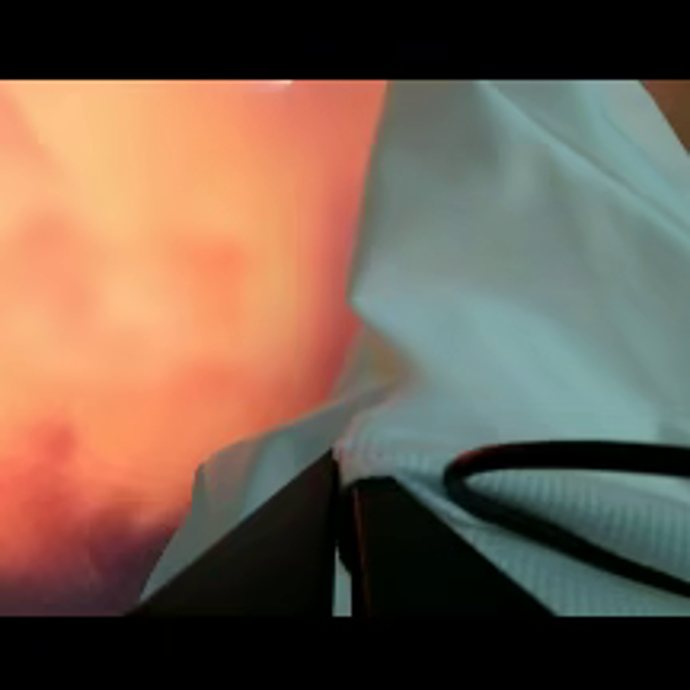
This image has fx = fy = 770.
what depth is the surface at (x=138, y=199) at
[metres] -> 0.289
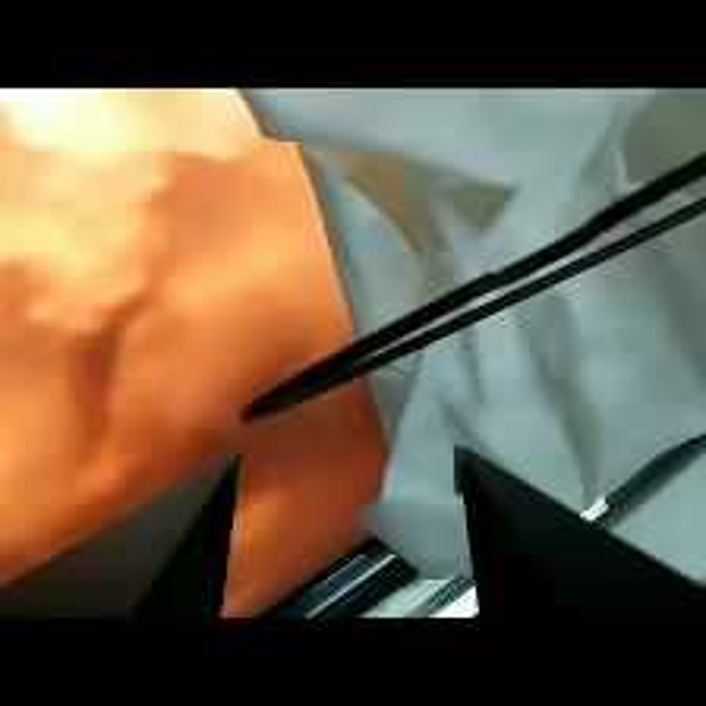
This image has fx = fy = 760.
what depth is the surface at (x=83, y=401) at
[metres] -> 0.324
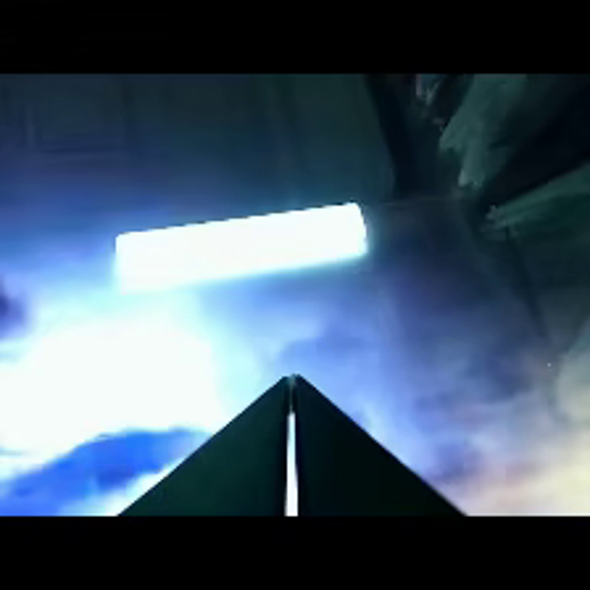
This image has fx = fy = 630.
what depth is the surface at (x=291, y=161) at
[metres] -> 0.595
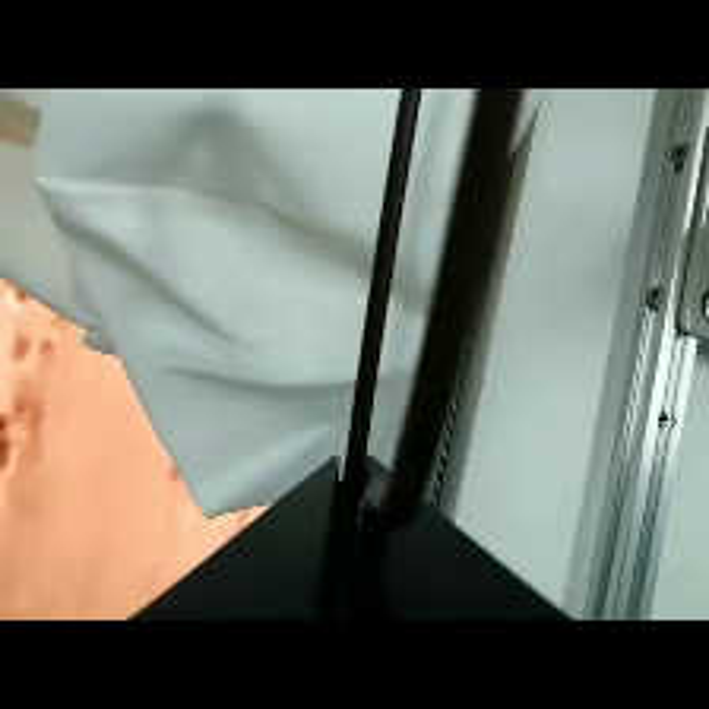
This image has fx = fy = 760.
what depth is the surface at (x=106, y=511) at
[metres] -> 0.274
